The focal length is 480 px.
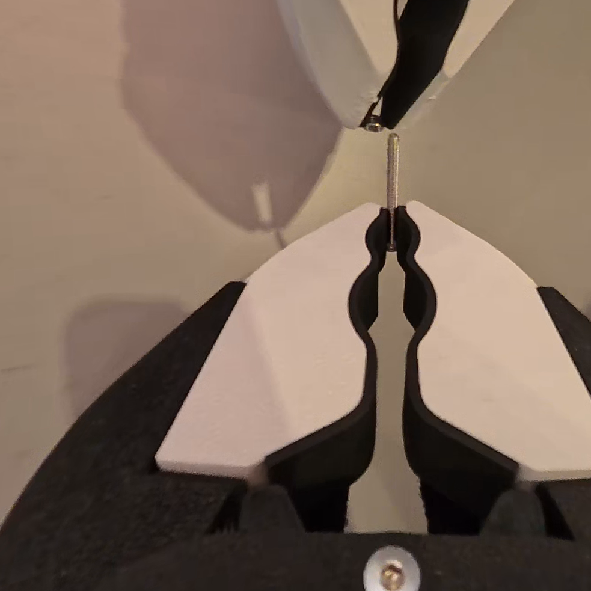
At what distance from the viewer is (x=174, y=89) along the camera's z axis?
229 millimetres

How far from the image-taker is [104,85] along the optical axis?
22.7cm

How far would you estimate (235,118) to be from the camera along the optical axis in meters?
0.233

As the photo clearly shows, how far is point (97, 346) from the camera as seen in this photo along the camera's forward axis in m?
0.242

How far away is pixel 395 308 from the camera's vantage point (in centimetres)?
25.1

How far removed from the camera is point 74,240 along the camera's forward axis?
0.771 ft

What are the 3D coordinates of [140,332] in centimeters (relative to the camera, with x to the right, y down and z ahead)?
(-6.5, 1.3, 24.2)

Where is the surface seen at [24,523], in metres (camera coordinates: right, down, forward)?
(-0.030, 0.026, 0.069)

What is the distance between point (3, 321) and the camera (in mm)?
237

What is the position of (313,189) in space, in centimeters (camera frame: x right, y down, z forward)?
(1.1, -5.5, 24.0)

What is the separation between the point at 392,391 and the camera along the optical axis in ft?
0.841

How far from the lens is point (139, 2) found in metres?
0.223
